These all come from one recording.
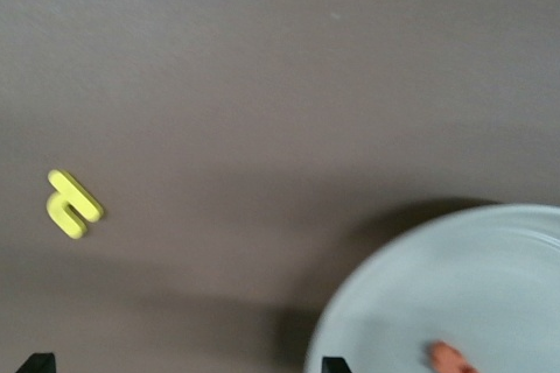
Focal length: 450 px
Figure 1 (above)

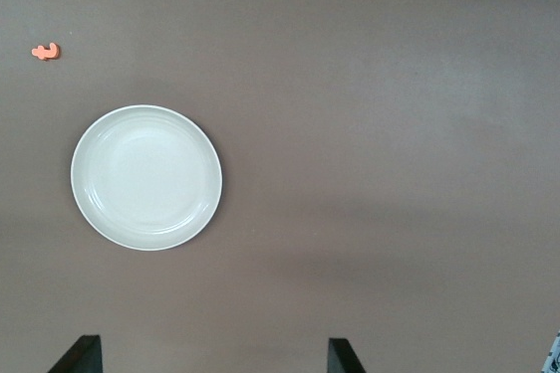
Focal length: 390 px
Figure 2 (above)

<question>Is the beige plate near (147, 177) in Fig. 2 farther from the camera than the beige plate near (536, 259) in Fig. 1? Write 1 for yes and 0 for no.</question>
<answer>1</answer>
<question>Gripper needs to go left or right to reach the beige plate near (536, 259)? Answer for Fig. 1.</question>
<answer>Right.</answer>
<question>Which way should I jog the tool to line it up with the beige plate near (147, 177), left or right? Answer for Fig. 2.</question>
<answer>Left.</answer>
